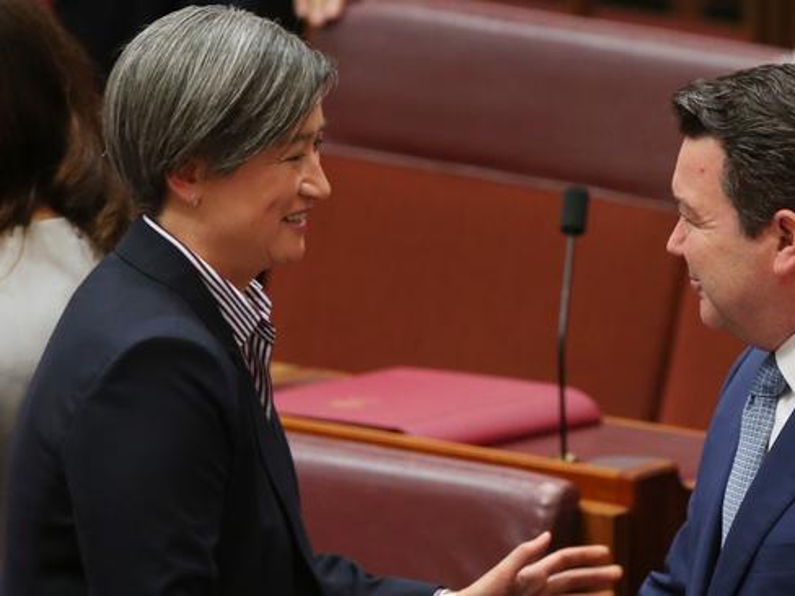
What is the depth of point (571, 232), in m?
9.92
